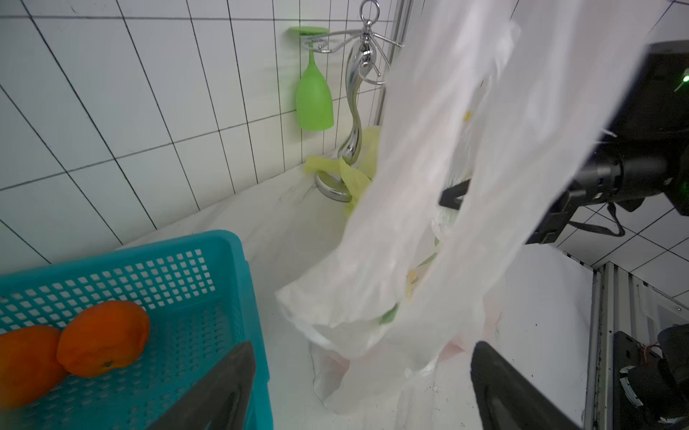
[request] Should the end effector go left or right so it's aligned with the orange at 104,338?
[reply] left
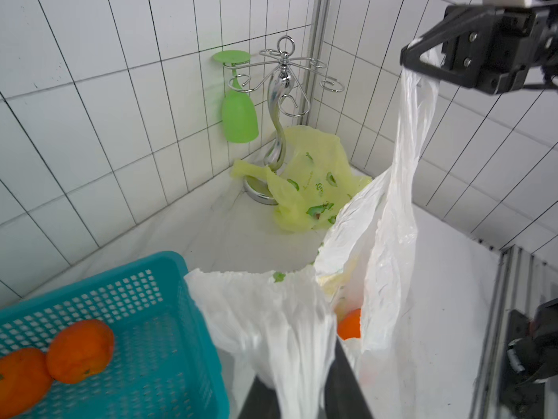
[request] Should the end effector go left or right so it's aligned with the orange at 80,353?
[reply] left
